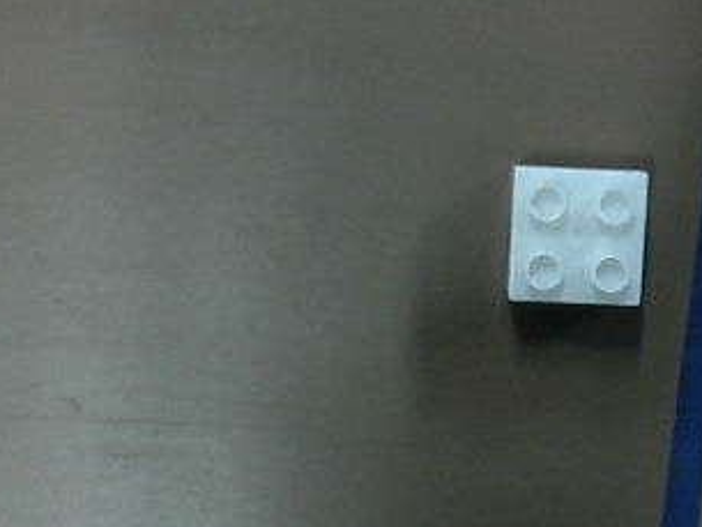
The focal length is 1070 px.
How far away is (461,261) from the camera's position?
272mm

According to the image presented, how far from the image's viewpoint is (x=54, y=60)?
10.94 inches

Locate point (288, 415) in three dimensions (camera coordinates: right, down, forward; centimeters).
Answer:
(-1.6, 4.0, 28.1)

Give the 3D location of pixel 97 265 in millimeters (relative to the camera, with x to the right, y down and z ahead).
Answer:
(-63, 1, 282)

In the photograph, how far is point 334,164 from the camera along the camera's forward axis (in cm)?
27.3

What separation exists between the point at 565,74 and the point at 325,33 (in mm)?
60

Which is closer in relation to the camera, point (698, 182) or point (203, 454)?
point (698, 182)

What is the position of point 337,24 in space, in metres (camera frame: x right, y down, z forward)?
(-0.003, -0.058, 0.270)

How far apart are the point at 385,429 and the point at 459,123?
0.266 ft

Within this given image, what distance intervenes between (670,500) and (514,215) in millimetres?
89

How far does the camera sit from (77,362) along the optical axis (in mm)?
285

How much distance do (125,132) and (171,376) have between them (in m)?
0.062

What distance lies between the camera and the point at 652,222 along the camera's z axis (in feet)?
0.872

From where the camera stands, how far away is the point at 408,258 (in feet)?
0.899

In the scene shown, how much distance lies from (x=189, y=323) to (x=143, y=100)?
0.056 m

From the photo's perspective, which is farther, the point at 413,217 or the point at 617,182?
the point at 413,217

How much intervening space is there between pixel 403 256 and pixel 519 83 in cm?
5.2

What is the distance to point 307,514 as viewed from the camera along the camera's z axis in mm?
283

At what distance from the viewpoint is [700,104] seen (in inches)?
10.30

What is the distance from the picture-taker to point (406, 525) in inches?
11.05
